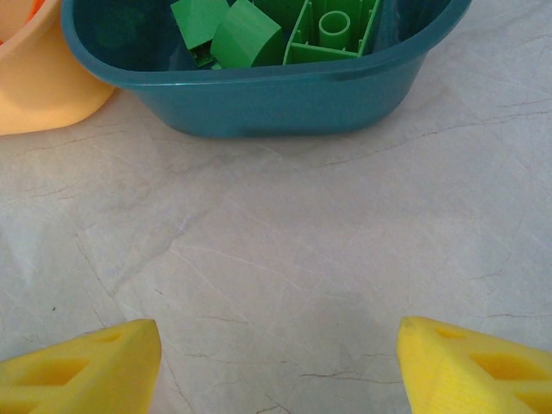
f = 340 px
How far does the hand have to reach forward to get level with the dark teal plastic tub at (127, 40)? Roughly is fine. Reply in plain English. -> About 13 cm.
Relative to my fingertips, how far to the side is the dark teal plastic tub? Roughly is fine. Reply in plain English. -> It's 8 cm left.
